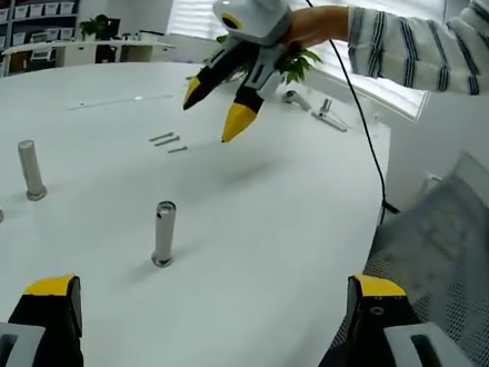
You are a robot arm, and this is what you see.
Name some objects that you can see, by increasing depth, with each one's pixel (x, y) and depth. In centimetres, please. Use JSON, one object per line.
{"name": "silver metal cylinder", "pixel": [161, 256], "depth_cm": 18.6}
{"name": "silver metal cylinder", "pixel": [36, 189], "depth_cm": 20.8}
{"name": "white desk", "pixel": [69, 53], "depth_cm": 213.9}
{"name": "white storage bin", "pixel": [50, 9], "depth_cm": 292.6}

